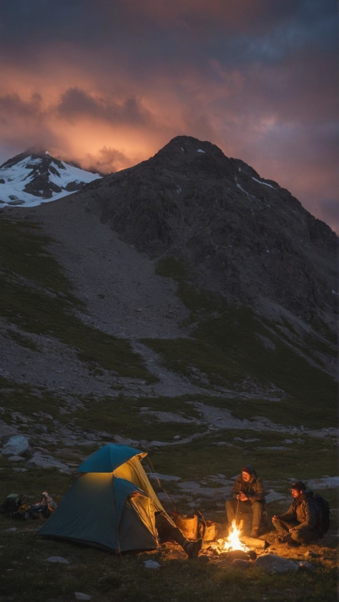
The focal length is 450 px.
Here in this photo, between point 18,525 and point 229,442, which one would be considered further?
point 229,442

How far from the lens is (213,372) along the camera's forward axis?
74.0 m

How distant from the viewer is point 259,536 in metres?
14.4

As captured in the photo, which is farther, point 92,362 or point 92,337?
point 92,337

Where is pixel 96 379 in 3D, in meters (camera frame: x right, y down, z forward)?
(-8.93, 9.64, 55.34)

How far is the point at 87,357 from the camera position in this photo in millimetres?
62062

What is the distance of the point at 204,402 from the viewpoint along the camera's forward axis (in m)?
57.2

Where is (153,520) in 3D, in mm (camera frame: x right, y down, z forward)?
(-500, 6834, 13977)

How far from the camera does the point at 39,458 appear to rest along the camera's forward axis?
23906 mm

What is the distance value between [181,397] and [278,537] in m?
44.1

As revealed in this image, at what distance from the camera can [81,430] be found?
35.8 metres

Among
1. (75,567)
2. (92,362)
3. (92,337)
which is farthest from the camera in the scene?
(92,337)

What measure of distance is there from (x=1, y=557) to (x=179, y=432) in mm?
31196

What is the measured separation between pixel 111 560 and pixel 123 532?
97 centimetres

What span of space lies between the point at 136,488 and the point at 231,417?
3993cm

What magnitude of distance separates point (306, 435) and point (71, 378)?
1054 inches

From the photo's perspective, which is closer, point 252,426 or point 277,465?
point 277,465

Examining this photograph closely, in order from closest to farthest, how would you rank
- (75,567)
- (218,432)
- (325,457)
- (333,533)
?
(75,567) < (333,533) < (325,457) < (218,432)

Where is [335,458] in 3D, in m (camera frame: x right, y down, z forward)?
(12.61, 11.95, 34.09)

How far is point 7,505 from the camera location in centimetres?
1581

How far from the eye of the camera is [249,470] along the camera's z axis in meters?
14.9

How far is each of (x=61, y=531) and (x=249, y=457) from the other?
22569 mm

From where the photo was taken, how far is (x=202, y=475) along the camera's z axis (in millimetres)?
25516
